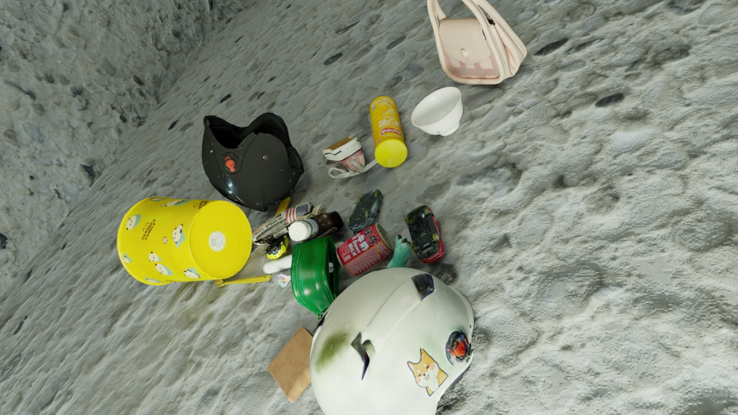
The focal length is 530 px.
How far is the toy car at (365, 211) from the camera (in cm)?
109.2
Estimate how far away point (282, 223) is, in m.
1.210
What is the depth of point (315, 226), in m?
1.027
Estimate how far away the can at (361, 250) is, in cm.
98.2
